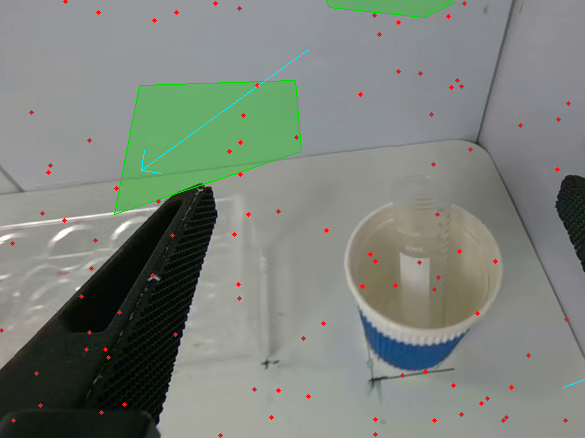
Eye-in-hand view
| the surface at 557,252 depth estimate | 11 inches. |
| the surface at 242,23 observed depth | 12 inches. |
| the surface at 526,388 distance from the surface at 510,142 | 7 inches. |
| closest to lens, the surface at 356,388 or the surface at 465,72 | The surface at 356,388. |
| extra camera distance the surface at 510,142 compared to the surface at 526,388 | 3 inches. |
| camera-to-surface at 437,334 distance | 8 inches. |
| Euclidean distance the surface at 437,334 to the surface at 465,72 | 9 inches. |
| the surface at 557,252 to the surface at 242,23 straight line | 10 inches. |
